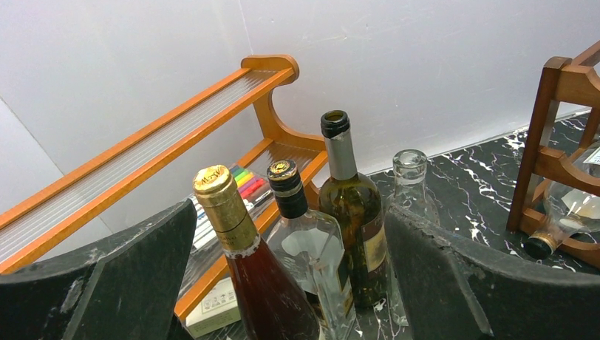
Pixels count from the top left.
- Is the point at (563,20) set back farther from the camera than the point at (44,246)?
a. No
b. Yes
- b
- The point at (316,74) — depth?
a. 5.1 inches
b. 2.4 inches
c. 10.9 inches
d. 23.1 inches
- d
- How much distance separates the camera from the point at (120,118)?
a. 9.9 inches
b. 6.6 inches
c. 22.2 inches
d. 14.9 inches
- c
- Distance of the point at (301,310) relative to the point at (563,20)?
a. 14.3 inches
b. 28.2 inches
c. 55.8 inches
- b
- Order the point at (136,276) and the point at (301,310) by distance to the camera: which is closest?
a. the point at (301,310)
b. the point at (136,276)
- b
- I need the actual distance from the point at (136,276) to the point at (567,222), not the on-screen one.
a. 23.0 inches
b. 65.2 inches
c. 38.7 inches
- a
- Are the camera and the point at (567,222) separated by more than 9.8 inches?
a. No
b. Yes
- b
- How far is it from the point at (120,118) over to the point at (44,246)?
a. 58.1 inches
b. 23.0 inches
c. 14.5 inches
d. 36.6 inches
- c
